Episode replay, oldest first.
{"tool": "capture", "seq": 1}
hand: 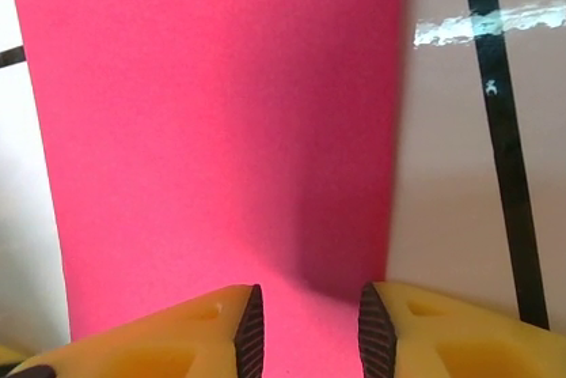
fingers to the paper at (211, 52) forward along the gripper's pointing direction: 25 mm
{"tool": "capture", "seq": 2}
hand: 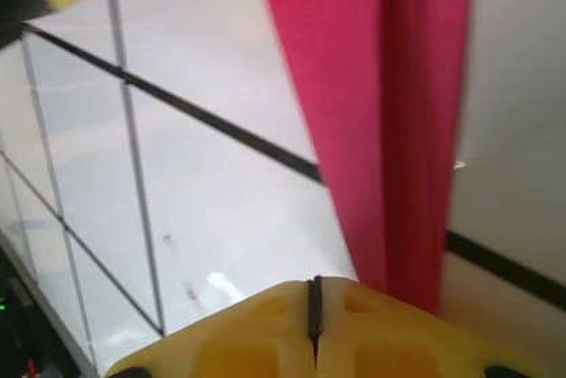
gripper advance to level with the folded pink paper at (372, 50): 8 mm
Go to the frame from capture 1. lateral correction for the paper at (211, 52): 19 mm to the left
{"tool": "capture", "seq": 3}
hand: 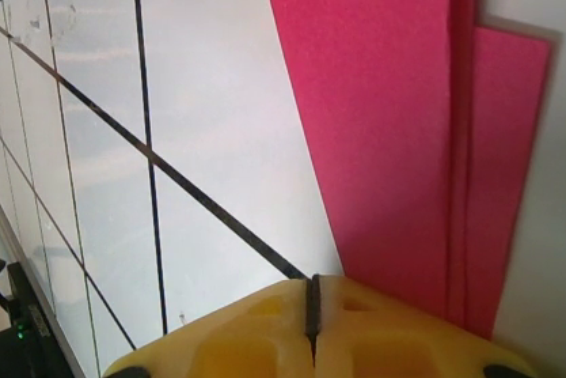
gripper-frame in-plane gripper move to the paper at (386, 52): 9 mm to the right, 47 mm up
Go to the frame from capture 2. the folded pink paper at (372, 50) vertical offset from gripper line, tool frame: 45 mm up
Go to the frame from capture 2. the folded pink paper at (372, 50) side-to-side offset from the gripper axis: 8 mm to the right
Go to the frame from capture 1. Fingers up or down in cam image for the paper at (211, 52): up
